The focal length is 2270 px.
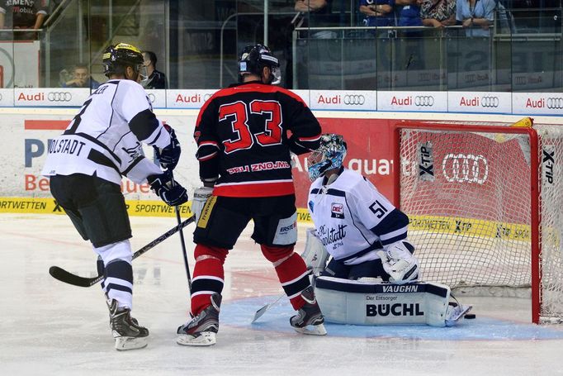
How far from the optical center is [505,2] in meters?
17.0

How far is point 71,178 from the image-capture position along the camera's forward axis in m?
8.76

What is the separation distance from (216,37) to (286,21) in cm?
65

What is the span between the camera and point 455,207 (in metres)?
13.1

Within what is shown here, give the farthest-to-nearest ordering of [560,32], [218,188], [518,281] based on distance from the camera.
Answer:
[560,32] > [518,281] > [218,188]

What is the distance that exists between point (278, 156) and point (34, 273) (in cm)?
395

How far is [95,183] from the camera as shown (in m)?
8.80

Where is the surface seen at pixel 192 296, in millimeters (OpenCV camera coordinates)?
(-349, 425, 8937)

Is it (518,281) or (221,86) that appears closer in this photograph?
(518,281)

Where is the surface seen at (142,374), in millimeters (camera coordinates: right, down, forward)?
(-482, 646, 7879)

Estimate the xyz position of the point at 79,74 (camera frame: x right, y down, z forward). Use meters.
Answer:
(-1.66, -0.93, 18.72)

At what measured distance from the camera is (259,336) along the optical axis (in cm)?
927

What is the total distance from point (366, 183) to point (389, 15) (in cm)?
833

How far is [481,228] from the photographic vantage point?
12.6 metres

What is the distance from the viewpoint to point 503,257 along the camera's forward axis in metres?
12.2

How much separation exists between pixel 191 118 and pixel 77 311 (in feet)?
23.8

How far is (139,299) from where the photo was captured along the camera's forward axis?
1117cm

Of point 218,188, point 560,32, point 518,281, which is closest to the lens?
point 218,188

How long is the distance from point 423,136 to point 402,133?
0.21m

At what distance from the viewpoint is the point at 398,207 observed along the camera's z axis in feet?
37.4

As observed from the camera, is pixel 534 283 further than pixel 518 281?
No

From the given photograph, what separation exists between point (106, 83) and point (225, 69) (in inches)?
370

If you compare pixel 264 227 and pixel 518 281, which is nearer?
pixel 264 227
